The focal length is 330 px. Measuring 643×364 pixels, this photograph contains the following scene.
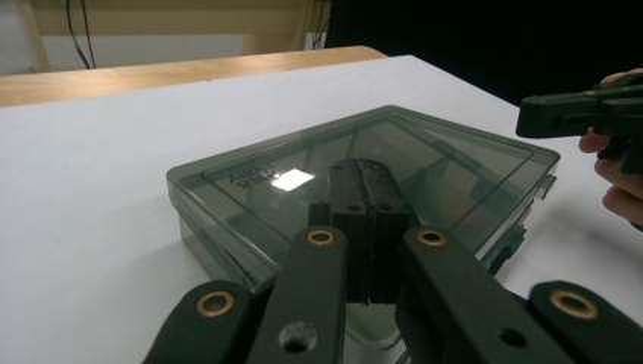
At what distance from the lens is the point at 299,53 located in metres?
0.540

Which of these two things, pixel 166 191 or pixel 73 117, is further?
pixel 73 117

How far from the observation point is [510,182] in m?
0.225

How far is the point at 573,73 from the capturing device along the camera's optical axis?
2.785ft

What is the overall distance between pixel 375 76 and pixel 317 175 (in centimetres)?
31.7

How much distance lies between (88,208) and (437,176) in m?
0.220

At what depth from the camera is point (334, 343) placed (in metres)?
0.047

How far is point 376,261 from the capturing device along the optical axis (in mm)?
82

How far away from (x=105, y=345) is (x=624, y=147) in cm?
32.9

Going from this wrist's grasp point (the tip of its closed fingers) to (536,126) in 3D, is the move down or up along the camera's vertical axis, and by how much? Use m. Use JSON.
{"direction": "up", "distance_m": 0.037}

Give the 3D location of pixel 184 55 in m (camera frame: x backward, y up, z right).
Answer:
(-2.014, 0.781, -0.843)

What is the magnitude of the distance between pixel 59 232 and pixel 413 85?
1.439 feet

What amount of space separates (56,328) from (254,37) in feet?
7.260

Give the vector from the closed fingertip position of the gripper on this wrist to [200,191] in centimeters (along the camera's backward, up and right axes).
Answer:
(-5.6, -0.3, -7.1)

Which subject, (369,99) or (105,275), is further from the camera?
(369,99)

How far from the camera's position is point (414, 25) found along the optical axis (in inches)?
46.28

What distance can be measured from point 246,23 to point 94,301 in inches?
65.41

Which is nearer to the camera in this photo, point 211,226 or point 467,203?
point 211,226

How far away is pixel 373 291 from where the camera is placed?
0.280 feet

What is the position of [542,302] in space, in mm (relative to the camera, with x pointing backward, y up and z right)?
(-55, -20, 37)

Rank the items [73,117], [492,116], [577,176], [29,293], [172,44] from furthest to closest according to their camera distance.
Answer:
1. [172,44]
2. [492,116]
3. [577,176]
4. [73,117]
5. [29,293]

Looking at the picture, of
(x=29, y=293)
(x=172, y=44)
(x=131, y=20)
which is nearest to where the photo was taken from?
(x=29, y=293)

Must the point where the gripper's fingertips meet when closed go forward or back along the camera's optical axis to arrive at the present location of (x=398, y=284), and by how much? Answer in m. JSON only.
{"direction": "back", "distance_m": 0.028}

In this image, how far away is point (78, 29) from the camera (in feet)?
3.832

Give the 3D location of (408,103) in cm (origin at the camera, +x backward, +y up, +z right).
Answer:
(-42.4, 10.1, 11.3)

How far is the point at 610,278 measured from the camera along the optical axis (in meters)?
0.245

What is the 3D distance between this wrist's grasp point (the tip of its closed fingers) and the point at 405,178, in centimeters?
11.4
